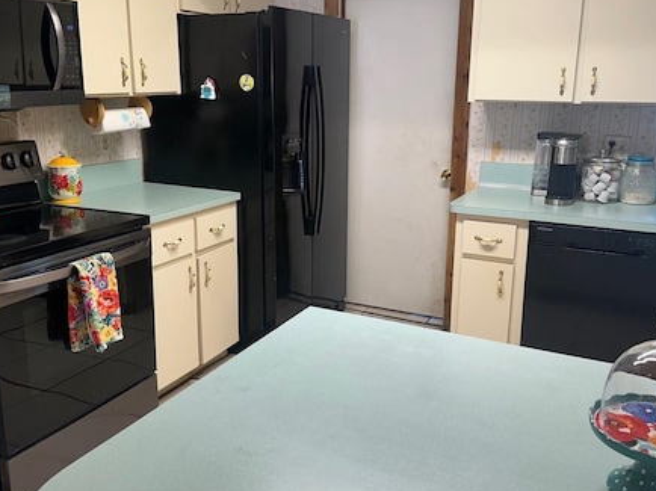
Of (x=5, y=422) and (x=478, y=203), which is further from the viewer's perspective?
(x=478, y=203)

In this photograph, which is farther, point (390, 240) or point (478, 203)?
point (390, 240)

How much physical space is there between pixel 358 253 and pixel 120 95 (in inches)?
70.9

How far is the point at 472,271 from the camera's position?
3099 millimetres

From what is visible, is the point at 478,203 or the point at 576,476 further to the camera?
the point at 478,203

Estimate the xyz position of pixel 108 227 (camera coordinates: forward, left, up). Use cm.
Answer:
(248, 83, 7)

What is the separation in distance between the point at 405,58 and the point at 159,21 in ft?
4.63

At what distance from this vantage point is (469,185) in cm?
367

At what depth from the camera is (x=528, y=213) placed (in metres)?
2.92

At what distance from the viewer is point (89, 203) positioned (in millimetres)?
3014

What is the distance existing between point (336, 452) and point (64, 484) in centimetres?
40

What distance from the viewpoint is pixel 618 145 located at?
3270 mm

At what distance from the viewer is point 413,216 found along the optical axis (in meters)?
3.95

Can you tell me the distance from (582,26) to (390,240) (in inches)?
64.6

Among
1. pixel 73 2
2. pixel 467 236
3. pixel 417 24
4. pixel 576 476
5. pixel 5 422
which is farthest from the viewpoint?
pixel 417 24

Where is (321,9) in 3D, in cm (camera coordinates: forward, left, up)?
(389, 4, 139)

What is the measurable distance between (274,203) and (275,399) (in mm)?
2232

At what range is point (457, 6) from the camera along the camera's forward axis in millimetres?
3601

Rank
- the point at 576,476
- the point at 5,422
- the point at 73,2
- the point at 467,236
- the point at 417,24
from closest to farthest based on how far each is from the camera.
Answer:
the point at 576,476
the point at 5,422
the point at 73,2
the point at 467,236
the point at 417,24

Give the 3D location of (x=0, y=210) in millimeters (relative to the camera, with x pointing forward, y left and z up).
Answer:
(2701, 1340, 142)

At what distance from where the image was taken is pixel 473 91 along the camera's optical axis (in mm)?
3184

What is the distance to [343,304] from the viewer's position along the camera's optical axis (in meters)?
4.25

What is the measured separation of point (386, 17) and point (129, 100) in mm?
1529
